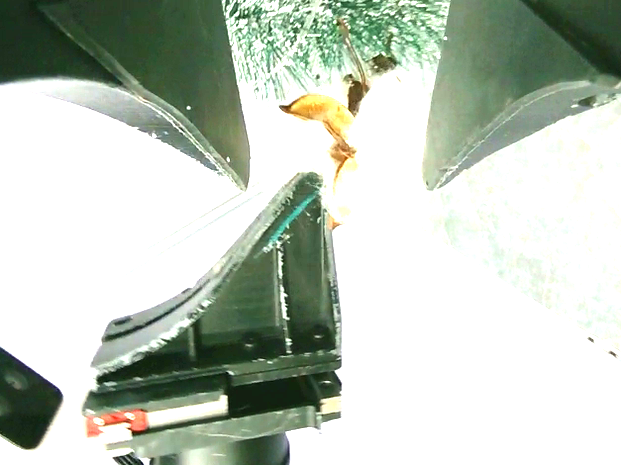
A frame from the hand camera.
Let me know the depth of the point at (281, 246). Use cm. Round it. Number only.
18
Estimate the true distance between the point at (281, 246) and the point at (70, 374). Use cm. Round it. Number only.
66
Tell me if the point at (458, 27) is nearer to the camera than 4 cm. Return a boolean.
false
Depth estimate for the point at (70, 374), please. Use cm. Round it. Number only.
69
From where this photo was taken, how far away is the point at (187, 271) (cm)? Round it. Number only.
81
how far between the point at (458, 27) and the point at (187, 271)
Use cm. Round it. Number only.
76
